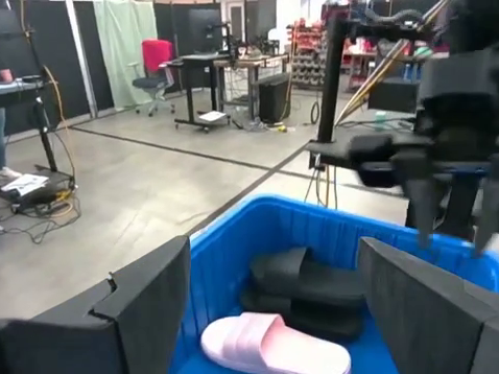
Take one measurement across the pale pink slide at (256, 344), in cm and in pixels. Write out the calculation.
Actual span ≈ 23.1 cm
Edge pixels: (200, 344), (337, 344)
Span in pixels = 337 - 200 = 137 px
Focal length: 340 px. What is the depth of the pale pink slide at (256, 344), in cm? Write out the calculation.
Distance from the camera = focal length · actual span / span in pixels = 340 · 23.1 / 137 = 57.3 cm
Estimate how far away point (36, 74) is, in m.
2.714
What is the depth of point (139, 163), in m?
3.566
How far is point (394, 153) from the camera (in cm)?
29.8
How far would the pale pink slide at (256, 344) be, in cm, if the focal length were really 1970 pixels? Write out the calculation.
Distance from the camera = focal length · actual span / span in pixels = 1970 · 23.1 / 137 = 332.2 cm
